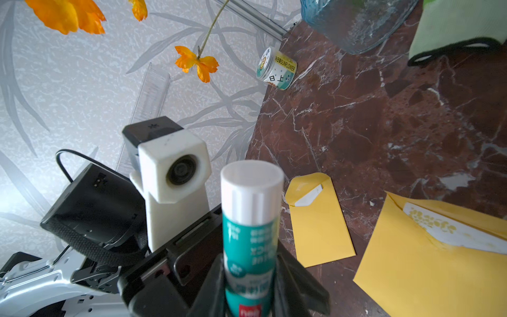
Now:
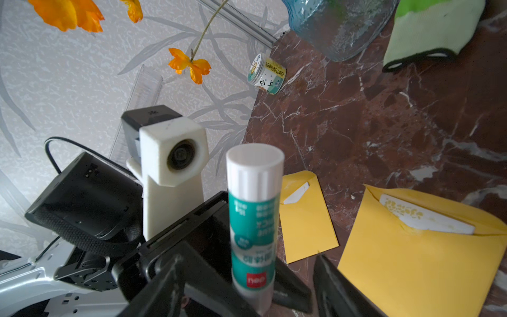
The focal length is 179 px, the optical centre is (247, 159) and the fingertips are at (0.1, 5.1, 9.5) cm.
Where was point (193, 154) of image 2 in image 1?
[194, 168]
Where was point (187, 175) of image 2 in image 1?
[189, 190]
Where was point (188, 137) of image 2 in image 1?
[188, 153]
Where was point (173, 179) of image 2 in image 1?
[174, 195]
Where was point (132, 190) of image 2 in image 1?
[139, 198]
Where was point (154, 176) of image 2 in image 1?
[154, 194]
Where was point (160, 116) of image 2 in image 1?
[160, 130]
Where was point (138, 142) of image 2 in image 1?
[138, 158]
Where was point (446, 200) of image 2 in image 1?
[485, 215]
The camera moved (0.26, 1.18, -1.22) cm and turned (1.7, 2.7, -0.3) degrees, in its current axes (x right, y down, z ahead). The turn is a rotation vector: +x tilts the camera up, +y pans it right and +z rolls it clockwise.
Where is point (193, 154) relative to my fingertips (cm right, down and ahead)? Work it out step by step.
In image 1: (194, 168)
Lens distortion: small
With the camera's turn undone = (194, 168) rotated by (-1.7, -2.7, 0.3) degrees = (185, 173)
Disparity in y = 173 - 154 = 19 px
Pixels from centre = 173 - 159 = 14 px
Depth = (focal length * move down - pixels from centre * move ahead) / disparity = (179 * 1.18 - 14 * (-1.22)) / 19 = (211.22 - (-17.08)) / 19 = 228.3 / 19 = 12.0 cm
Right of the camera = (x - centre x) * depth / focal length = (193 - 247) * 12.0 / 179 = -3.6 cm
Down from the camera = (y - centre y) * depth / focal length = (154 - 159) * 12.0 / 179 = -0.3 cm
Offset = (right, down, depth) - fingertips = (-3.6, -0.3, 12.0) - (0.1, 5.1, 9.5) = (-3.7, -5.4, 2.5) cm
Between the fingers? no
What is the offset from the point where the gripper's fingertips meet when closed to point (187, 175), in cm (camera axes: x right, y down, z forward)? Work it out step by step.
In image 1: (189, 190)
Lens distortion: small
With the camera's turn undone = (189, 190) rotated by (-1.7, -2.7, 0.3) degrees = (179, 196)
Disparity in y = 196 - 175 = 21 px
Pixels from centre = 196 - 159 = 37 px
Depth = (focal length * move down - pixels from centre * move ahead) / disparity = (179 * 1.18 - 37 * (-1.22)) / 21 = (211.22 - (-45.14)) / 21 = 256.36 / 21 = 12.2 cm
Right of the camera = (x - centre x) * depth / focal length = (187 - 247) * 12.2 / 179 = -4.1 cm
Down from the camera = (y - centre y) * depth / focal length = (175 - 159) * 12.2 / 179 = 1.1 cm
Offset = (right, down, depth) - fingertips = (-4.1, 1.1, 12.2) - (0.1, 5.1, 9.5) = (-4.2, -4.0, 2.7) cm
Between the fingers? no
